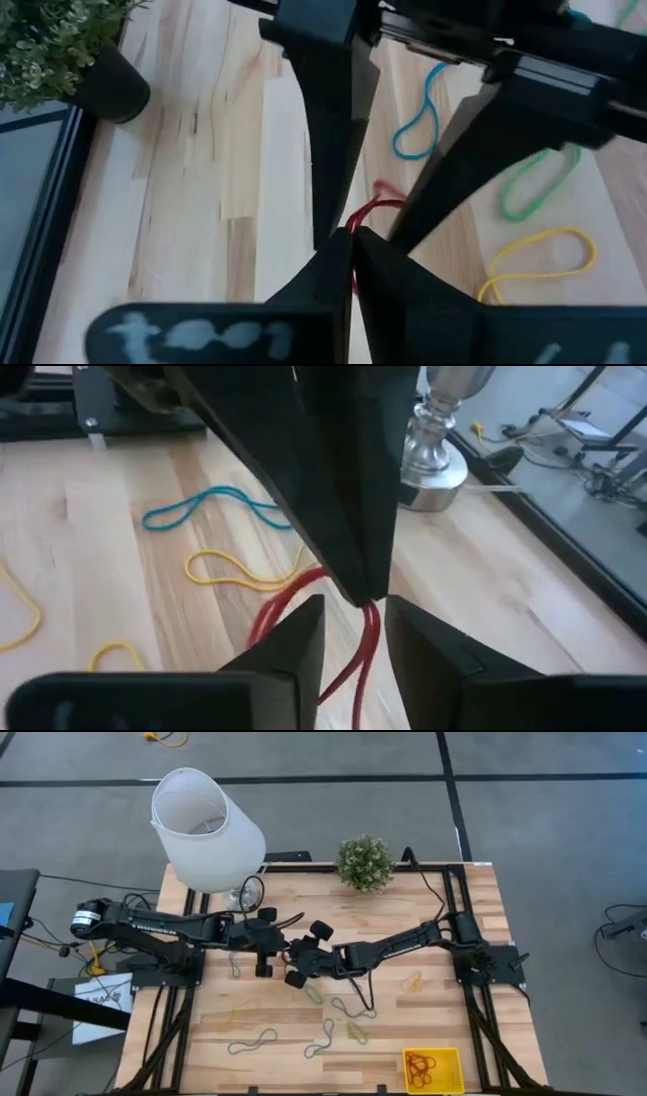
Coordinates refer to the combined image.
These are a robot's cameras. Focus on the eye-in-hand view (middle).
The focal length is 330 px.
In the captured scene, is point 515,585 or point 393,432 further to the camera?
point 515,585

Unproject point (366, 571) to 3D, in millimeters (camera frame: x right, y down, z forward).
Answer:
(11, 6, 89)

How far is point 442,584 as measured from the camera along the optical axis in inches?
11.95

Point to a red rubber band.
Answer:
(303, 596)

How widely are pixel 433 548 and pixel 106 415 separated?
0.342m

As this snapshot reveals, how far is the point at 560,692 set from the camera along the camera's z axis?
0.038 m

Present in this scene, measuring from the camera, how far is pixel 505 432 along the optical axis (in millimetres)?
2713

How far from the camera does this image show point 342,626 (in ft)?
0.831

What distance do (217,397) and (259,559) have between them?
221mm

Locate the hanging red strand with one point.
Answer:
[366, 641]

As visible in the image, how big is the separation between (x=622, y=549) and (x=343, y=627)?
2.395 m

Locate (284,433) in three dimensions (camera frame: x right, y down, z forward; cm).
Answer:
(-0.9, -2.4, 6.9)

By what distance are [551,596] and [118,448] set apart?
1.485 feet

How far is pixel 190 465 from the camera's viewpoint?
1.080 feet

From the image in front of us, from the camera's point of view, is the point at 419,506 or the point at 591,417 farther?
the point at 591,417

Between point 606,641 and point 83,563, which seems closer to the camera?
point 83,563

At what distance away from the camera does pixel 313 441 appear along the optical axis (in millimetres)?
72

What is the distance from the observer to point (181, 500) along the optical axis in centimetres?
29.8

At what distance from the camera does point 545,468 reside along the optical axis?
237.9 centimetres
